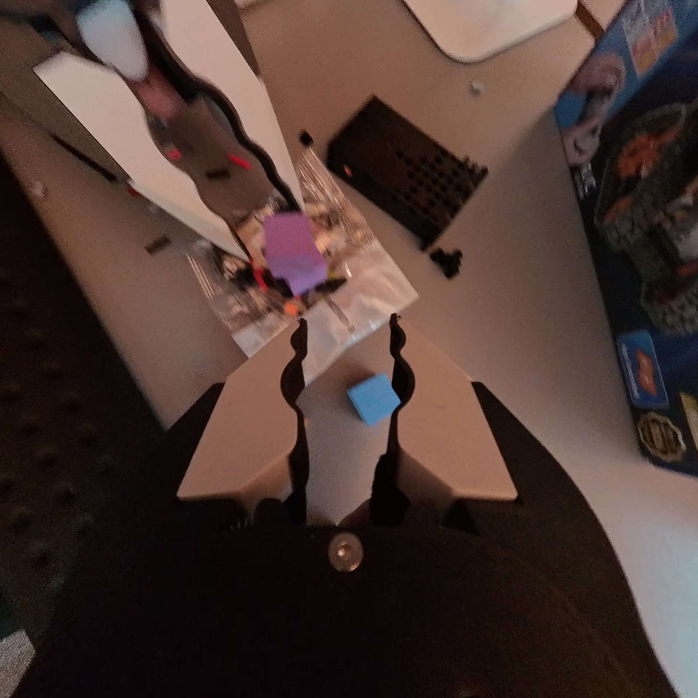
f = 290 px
From pixel [257, 132], how far is pixel [674, 398], in millimetres?
300
quick q: pixel [481, 109] farther from cam than pixel [593, 424]? (Y/N)
Y.
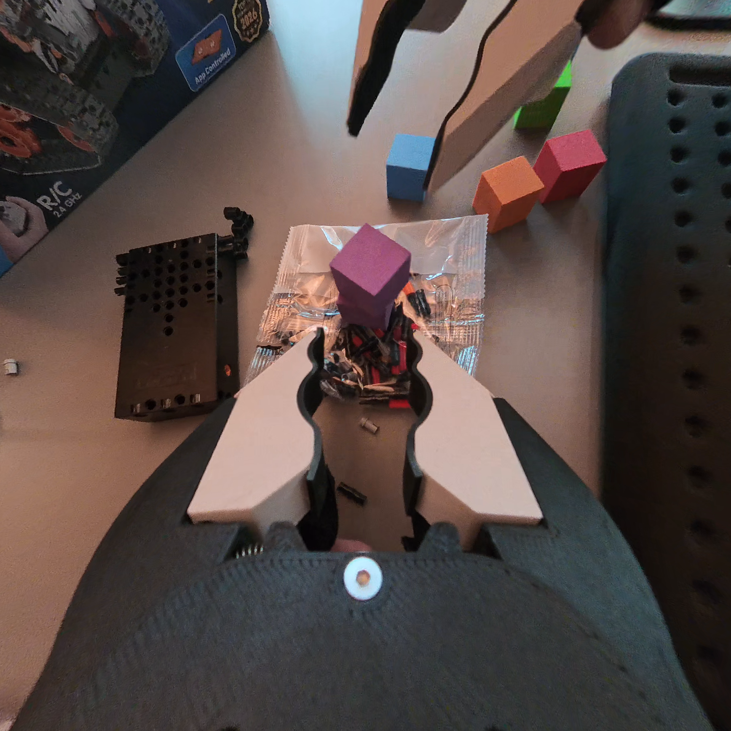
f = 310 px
From pixel [568, 228], how far is pixel [565, 235], in millimetres?
6
quick q: pixel [100, 468] farther from cam than pixel [316, 522]? (Y/N)
Y.
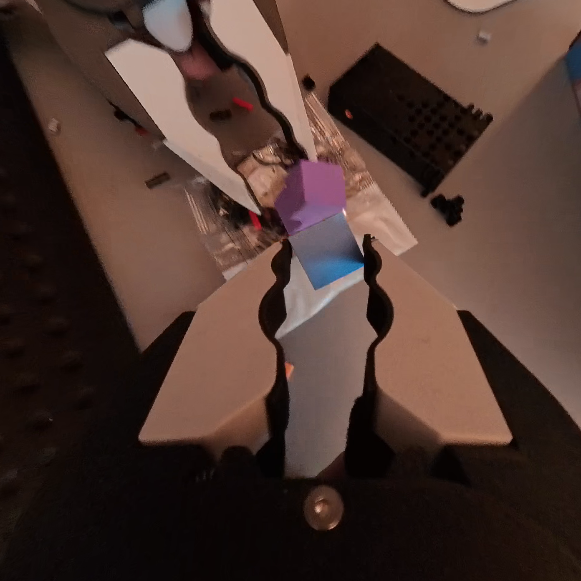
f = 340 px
From pixel [527, 318], how far is pixel [38, 147], in millimetres?
355
quick q: pixel [470, 339] farther from cam than pixel [38, 147]? (Y/N)
N.
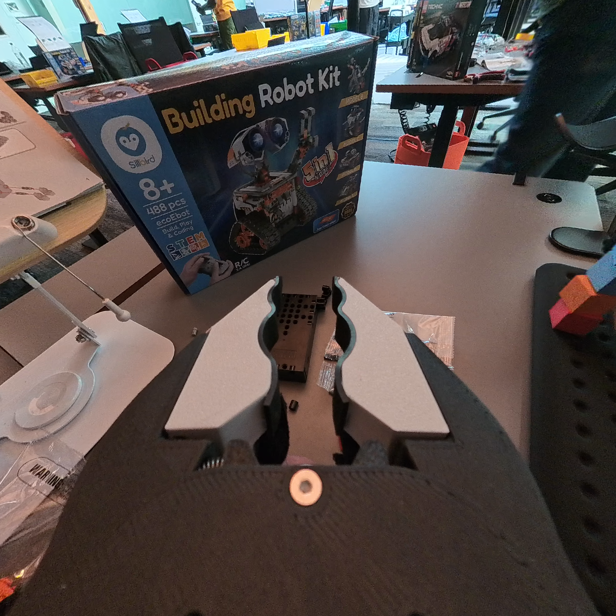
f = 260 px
From pixel [136, 274], how far is pixel [90, 168], in millimetres?
227
quick q: pixel [42, 197] farther from cam than pixel [603, 360]? (Y/N)
N.
